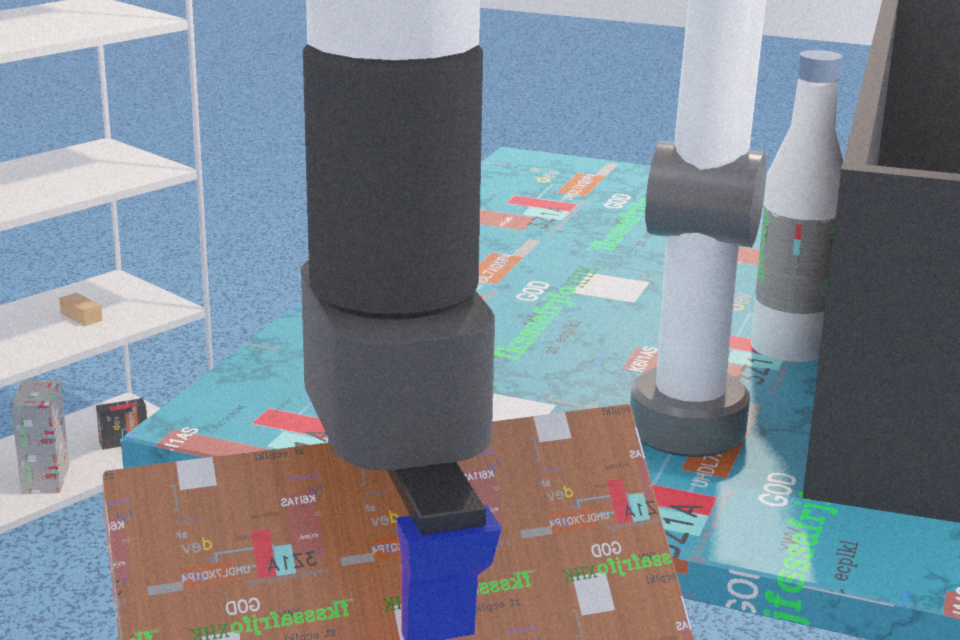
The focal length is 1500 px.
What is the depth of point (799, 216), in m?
1.106
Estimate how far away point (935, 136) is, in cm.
142.8
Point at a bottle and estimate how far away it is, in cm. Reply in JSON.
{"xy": [800, 219], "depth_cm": 110.6}
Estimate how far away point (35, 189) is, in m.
2.293
